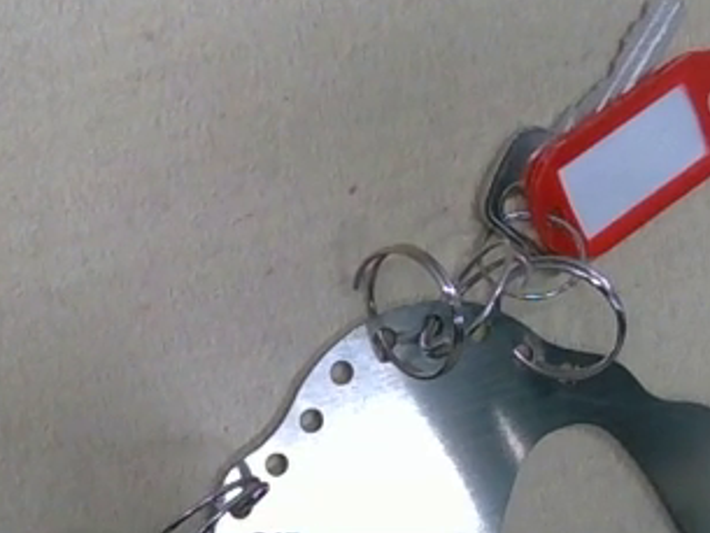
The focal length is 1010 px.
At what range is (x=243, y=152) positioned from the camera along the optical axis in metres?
0.169

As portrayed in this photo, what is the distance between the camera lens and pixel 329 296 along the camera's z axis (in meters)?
0.176

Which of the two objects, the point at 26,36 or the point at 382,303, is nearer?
the point at 26,36

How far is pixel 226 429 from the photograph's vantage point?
6.70 inches

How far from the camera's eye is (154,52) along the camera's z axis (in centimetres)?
16.3

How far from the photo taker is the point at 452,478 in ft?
0.608

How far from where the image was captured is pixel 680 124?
19.6 cm

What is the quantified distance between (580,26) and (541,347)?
57 mm

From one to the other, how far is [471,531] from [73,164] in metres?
0.098

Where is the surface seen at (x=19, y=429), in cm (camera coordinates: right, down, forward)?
(-5.5, 2.6, 15.7)

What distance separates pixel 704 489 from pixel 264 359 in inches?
3.71

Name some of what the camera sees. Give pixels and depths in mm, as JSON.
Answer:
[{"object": "red-tagged key", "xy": [641, 157], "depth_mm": 193}]

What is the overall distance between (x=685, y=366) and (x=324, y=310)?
0.242ft

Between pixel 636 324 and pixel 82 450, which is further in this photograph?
pixel 636 324

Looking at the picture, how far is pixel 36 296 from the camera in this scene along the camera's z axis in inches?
6.18

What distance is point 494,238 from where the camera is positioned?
0.186m

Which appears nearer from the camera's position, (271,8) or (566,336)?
(271,8)

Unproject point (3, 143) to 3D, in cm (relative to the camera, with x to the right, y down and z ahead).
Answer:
(-5.5, -2.0, 15.4)
